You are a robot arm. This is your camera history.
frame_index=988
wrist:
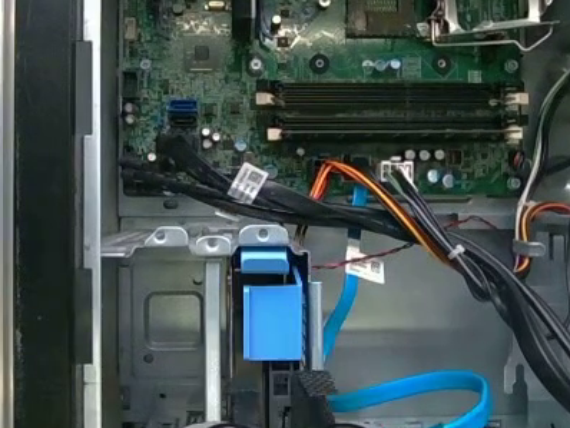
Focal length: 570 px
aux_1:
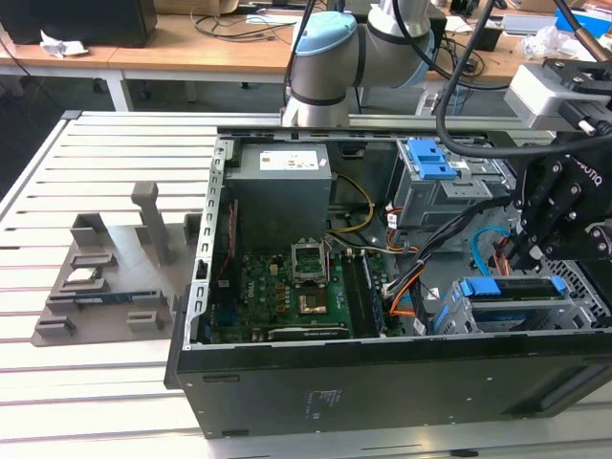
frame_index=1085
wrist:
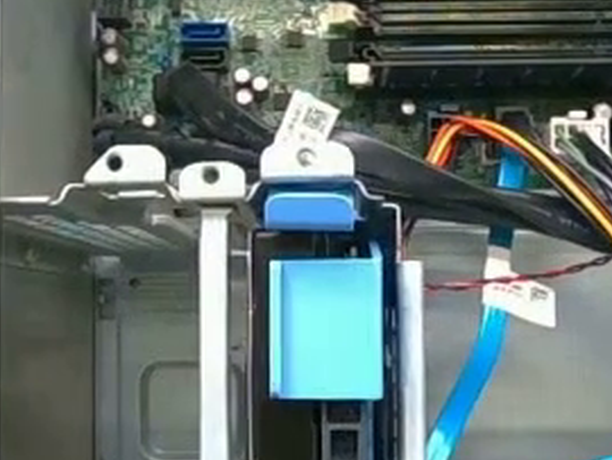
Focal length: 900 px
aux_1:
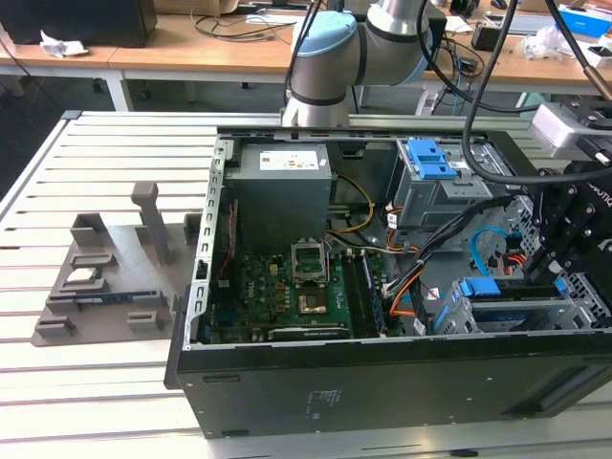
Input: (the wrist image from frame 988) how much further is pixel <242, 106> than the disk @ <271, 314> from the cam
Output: Around 13.5 cm deeper.
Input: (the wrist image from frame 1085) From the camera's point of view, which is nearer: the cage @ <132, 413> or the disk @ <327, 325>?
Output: Going with the disk.
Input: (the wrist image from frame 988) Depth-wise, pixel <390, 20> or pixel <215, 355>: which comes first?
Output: Pixel <215, 355> sits closer.
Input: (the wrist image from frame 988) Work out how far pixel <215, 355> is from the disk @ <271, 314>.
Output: 2.5 cm or so.
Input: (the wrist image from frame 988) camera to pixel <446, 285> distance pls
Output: Pixel <446, 285> sits about 37.5 cm away.
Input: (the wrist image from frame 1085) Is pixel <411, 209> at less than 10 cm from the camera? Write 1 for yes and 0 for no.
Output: 0
